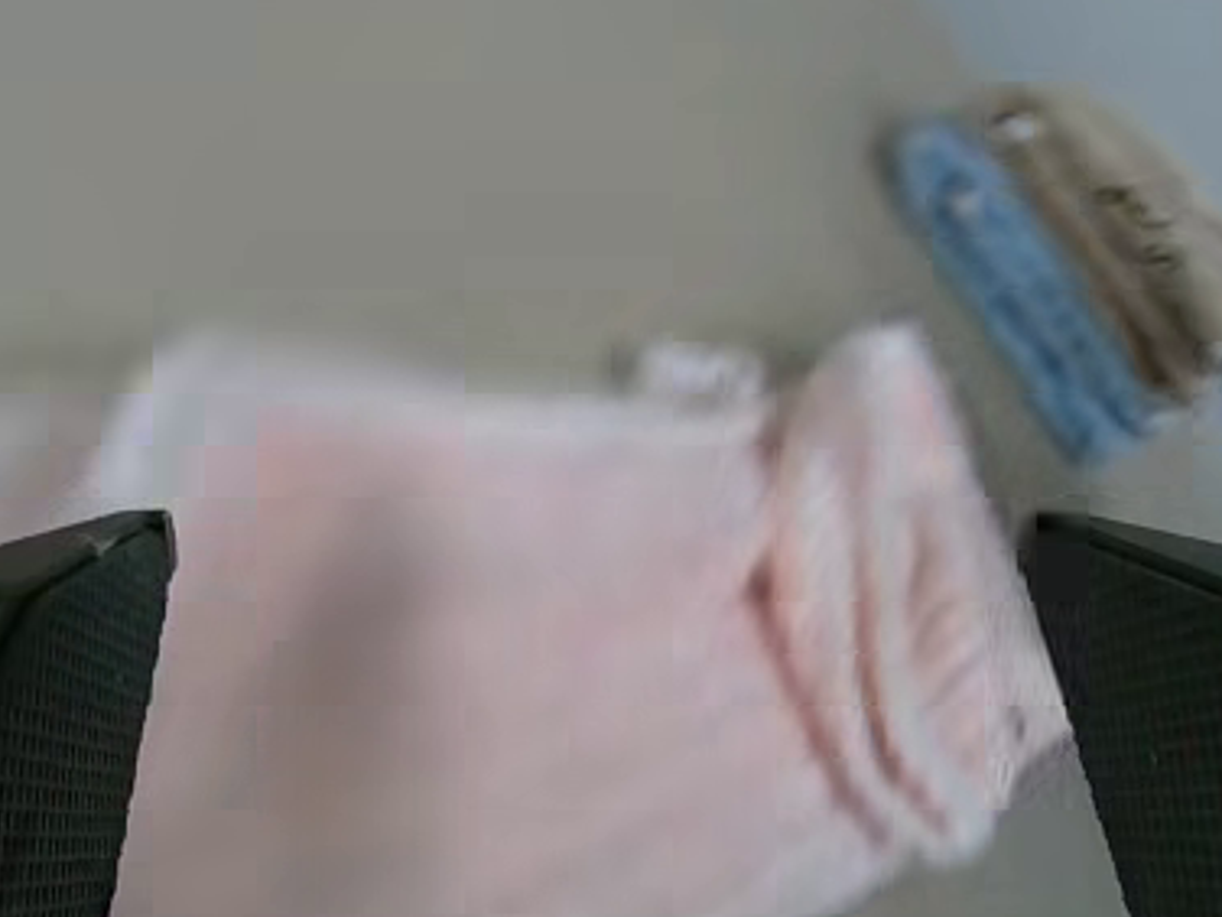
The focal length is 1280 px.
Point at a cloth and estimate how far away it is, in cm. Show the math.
Location: (960, 199)
Endpoints: (911, 127), (1127, 448)
Apparent size = √((1127 - 911)² + (448 - 127)²) = 387 px
True size ≈ 16.8 cm
Depth = focal length · true size / apparent size = 1280 · 16.8 / 387 = 55.6 cm
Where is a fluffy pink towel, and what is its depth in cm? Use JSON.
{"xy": [554, 704], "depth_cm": 22.8}
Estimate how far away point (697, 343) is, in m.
0.335
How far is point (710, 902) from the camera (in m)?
0.235
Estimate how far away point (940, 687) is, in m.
0.301
